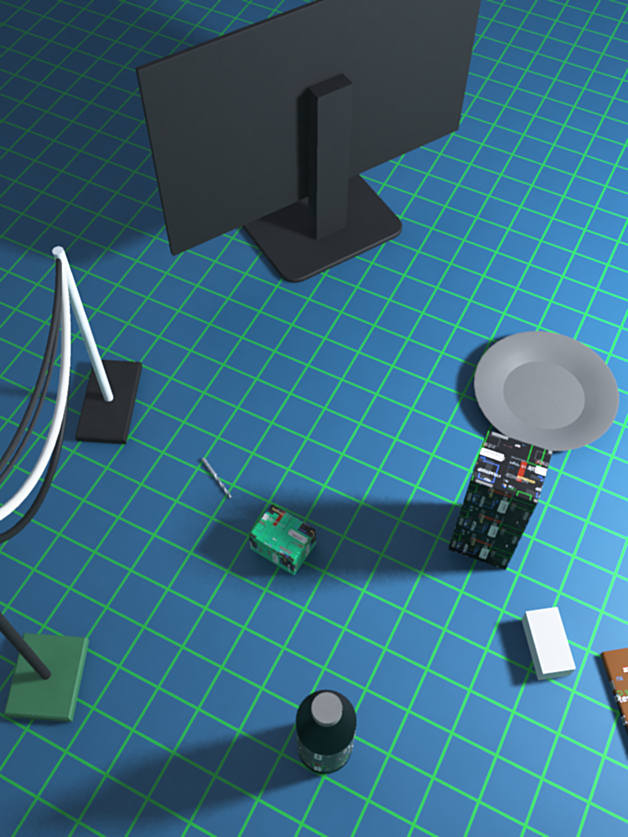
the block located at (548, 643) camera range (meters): 1.07
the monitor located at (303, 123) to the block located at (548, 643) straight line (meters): 0.75
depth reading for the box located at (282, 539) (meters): 1.12
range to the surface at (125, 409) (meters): 1.26
